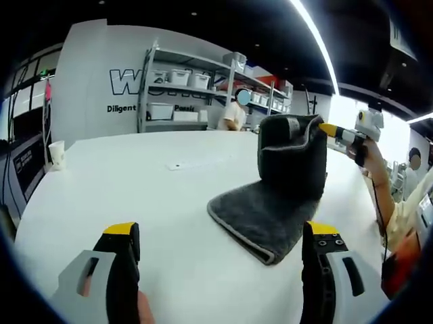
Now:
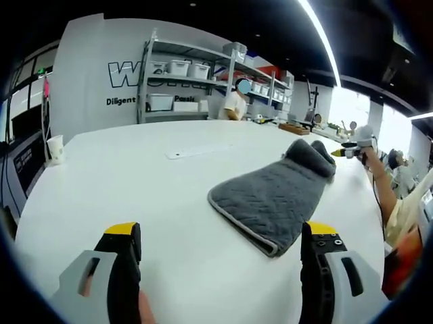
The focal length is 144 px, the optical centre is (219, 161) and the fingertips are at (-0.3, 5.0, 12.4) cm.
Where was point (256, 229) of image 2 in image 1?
[253, 238]
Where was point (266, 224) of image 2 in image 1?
[263, 233]
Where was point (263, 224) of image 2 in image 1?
[260, 234]
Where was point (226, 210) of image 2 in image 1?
[225, 220]
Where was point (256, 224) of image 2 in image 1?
[253, 234]
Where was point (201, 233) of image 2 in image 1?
[201, 242]
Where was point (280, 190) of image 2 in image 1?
[277, 201]
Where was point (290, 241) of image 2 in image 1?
[286, 250]
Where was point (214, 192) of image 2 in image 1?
[213, 203]
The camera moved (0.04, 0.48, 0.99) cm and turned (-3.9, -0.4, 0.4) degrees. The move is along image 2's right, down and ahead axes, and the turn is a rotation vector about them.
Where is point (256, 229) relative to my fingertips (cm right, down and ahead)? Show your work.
In image 1: (253, 238)
Lens distortion: too large to triangulate
Depth ≈ 17.5 cm
Right of the camera ≈ 5.0 cm
Down from the camera ≈ 9.2 cm
Offset = (right, down, depth) - fingertips = (5.0, 9.2, 17.5) - (-0.3, 5.0, 12.4) = (5.3, 4.2, 5.1) cm
Between the fingers? no
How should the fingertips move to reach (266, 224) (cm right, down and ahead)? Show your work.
In image 1: (263, 233)
Lens distortion: too large to triangulate
Depth ≈ 18.4 cm
Right of the camera ≈ 6.8 cm
Down from the camera ≈ 9.0 cm
Offset = (right, down, depth) - fingertips = (6.8, 9.0, 18.4) - (-0.3, 5.0, 12.4) = (7.1, 4.0, 6.0) cm
Between the fingers? no
